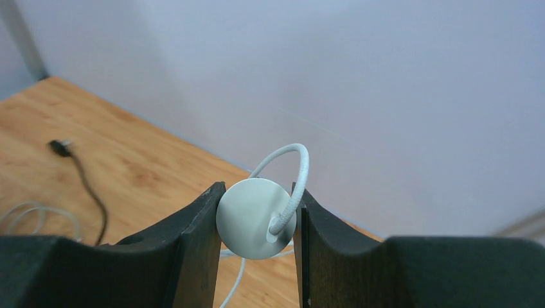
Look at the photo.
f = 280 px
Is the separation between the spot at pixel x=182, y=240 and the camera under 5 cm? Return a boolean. false
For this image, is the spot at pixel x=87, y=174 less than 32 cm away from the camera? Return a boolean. false
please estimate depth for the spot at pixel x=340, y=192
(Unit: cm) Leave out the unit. 64.5
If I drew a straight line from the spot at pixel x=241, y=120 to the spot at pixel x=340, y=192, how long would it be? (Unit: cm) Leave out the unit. 28.4
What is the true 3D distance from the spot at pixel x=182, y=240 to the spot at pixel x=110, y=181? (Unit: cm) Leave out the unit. 65.4
